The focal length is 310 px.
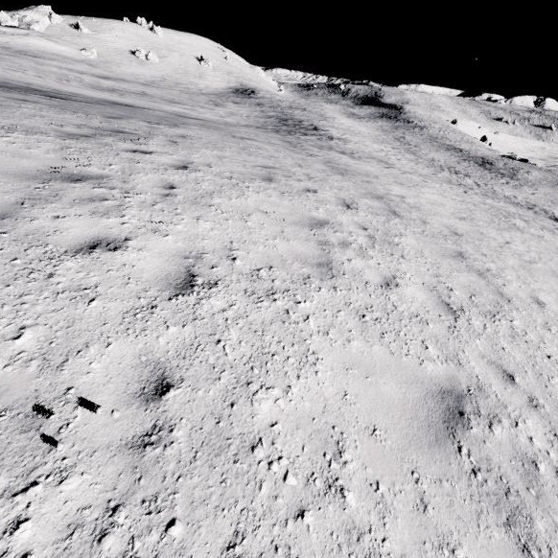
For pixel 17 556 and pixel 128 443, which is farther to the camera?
pixel 128 443

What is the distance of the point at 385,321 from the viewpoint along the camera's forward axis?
4.07 m

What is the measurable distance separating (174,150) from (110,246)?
206 inches

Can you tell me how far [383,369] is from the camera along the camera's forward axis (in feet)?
10.7

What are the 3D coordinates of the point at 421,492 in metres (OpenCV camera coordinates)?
(1.08, 1.62, 2.28)

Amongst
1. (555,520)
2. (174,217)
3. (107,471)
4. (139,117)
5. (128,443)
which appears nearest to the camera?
(107,471)

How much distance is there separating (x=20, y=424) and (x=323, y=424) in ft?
6.80

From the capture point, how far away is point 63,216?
12.6 feet

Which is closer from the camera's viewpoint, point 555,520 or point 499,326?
point 555,520

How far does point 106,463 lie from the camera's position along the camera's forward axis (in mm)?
1887

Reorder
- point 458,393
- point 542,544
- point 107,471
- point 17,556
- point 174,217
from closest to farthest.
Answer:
1. point 17,556
2. point 107,471
3. point 542,544
4. point 458,393
5. point 174,217

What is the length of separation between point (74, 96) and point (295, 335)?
907 inches

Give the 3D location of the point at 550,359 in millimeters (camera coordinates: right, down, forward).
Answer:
(4185, 1232, 4589)

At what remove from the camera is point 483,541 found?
2.12 meters

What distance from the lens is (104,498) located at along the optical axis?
1.75 meters

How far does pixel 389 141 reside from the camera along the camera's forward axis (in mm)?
67004

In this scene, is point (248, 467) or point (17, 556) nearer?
point (17, 556)

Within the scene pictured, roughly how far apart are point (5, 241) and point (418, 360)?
4.66m

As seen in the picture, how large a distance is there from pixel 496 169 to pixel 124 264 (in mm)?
73135

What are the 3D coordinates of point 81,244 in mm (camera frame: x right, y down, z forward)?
(-2193, -379, 3493)

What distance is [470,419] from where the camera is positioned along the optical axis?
3.05m

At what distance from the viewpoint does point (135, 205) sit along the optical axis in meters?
4.60

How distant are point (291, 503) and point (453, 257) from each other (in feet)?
23.6
